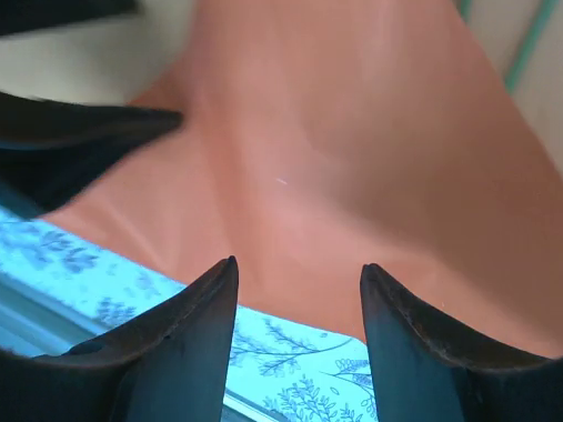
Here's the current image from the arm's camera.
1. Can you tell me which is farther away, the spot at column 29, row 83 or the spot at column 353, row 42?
the spot at column 29, row 83
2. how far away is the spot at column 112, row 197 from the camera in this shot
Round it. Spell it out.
twenty-seven centimetres
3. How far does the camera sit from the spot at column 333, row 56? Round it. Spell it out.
twenty centimetres
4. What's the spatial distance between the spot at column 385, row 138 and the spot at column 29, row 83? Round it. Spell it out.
twenty-two centimetres
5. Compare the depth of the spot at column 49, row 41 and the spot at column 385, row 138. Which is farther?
the spot at column 49, row 41
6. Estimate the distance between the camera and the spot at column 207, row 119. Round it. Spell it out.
twenty-three centimetres
